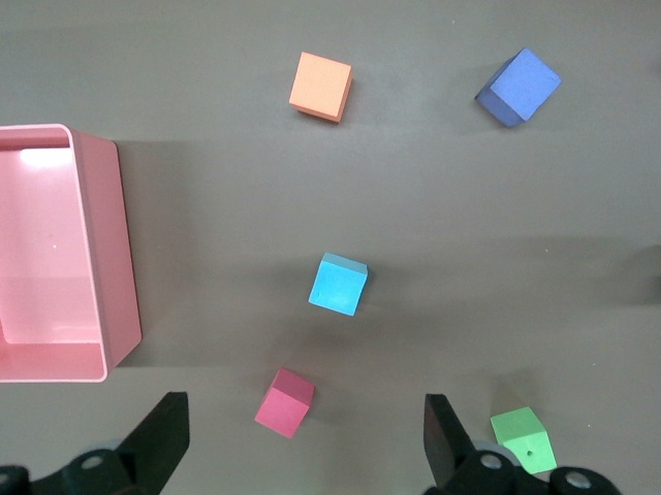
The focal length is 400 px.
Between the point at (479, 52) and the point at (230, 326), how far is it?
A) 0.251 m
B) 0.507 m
B
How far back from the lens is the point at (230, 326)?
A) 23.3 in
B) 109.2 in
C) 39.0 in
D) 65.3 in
A
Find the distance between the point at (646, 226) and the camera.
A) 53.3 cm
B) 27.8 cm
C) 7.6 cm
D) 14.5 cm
A
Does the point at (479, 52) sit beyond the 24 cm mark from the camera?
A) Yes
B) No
A
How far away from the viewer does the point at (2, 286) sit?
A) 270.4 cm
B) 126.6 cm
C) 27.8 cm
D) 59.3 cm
D
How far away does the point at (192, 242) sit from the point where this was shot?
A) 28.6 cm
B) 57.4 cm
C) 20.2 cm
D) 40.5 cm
B
